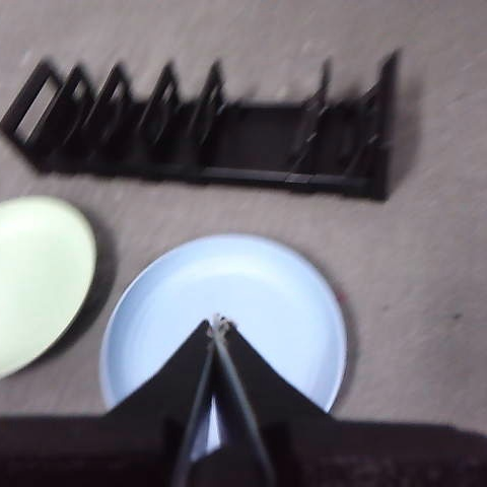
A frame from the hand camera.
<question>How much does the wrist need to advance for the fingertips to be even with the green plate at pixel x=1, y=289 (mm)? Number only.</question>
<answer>315</answer>
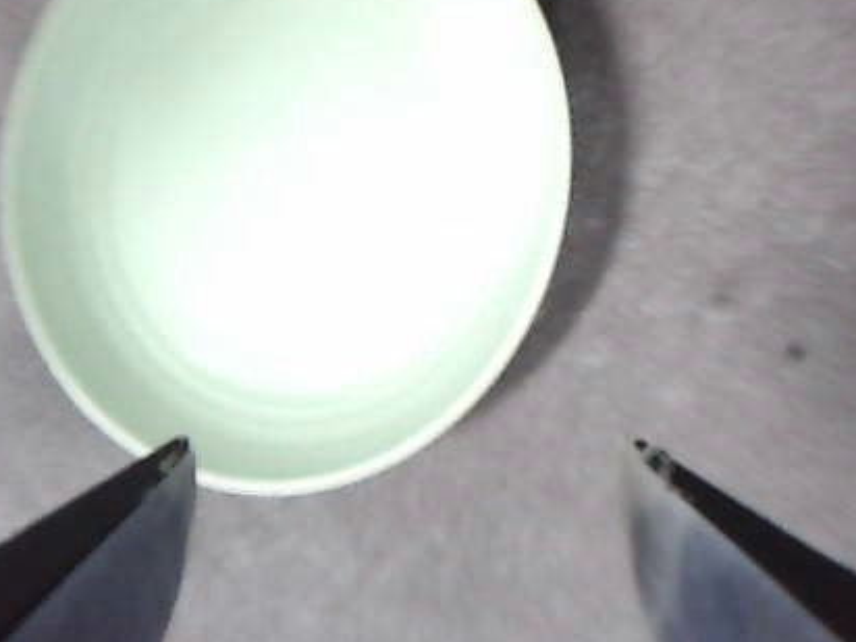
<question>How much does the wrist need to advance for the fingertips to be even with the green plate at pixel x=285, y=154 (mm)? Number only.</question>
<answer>198</answer>
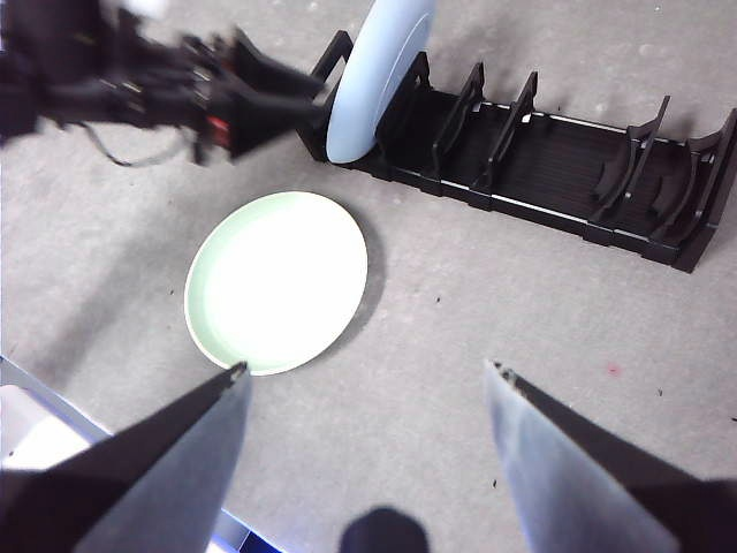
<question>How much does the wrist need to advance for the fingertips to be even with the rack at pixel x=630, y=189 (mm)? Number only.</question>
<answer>299</answer>
